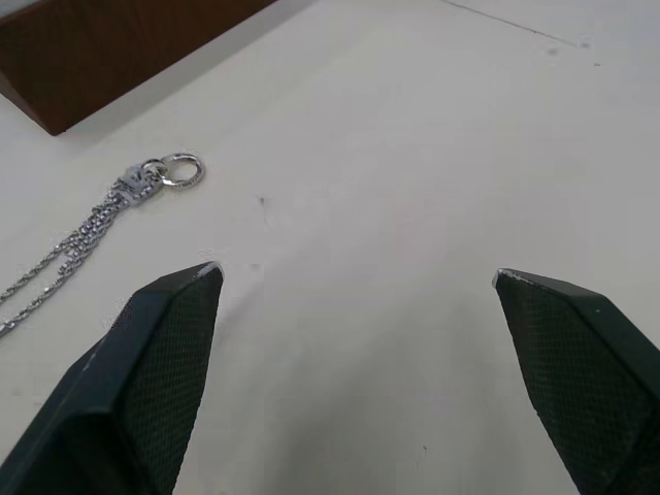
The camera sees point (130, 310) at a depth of 6.8 centimeters.
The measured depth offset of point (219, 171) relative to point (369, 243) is 2.5 centimeters.
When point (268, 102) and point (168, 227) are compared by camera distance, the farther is point (268, 102).
